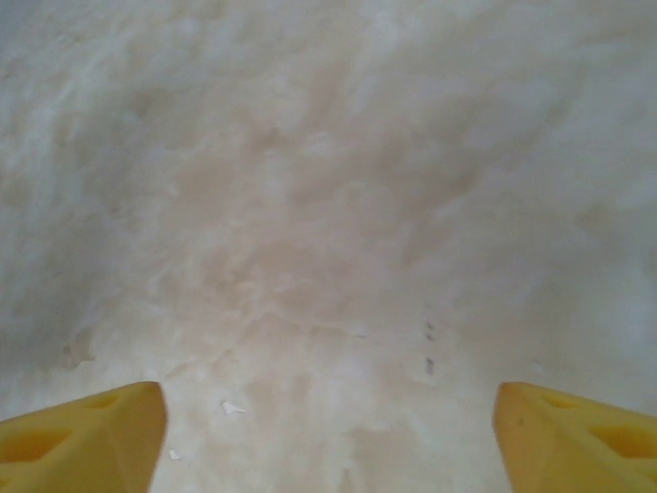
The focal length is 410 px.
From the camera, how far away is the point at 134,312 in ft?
0.905

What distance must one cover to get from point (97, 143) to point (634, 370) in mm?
392

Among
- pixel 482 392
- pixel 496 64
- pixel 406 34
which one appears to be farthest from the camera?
pixel 406 34

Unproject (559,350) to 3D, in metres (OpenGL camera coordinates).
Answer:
(0.083, -0.036, -0.144)

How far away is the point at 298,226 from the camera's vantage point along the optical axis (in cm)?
21.6

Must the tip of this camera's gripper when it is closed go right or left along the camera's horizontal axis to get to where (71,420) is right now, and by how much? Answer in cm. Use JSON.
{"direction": "left", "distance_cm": 4.7}

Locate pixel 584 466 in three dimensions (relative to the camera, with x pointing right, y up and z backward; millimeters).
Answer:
(41, -34, -64)

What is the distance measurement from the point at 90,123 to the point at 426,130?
314 mm

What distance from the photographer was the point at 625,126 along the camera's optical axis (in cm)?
14.6

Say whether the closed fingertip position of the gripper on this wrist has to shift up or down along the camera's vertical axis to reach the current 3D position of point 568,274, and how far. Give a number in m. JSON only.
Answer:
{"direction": "up", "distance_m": 0.027}

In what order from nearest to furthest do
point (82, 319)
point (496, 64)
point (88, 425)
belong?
point (88, 425)
point (496, 64)
point (82, 319)

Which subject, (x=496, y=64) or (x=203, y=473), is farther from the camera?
(x=203, y=473)

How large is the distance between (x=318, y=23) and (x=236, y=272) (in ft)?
0.503

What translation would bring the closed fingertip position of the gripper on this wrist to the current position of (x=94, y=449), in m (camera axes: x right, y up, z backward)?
(-0.040, 0.002, 0.026)

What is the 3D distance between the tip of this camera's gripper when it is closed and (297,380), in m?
0.111

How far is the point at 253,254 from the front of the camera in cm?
22.9

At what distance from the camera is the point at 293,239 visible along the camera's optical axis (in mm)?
216

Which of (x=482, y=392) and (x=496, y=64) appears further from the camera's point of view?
(x=496, y=64)

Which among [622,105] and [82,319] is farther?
[82,319]

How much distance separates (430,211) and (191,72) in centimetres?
21.5

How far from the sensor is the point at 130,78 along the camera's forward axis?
0.334 metres

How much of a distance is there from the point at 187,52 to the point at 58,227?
193 mm

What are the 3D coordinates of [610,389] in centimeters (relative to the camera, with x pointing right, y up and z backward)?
(9.5, -4.7, -13.5)

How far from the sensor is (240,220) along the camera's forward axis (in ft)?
0.784

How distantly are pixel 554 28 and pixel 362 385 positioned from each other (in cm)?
17.2

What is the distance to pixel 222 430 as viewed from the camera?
0.715ft

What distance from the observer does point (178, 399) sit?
0.239 m
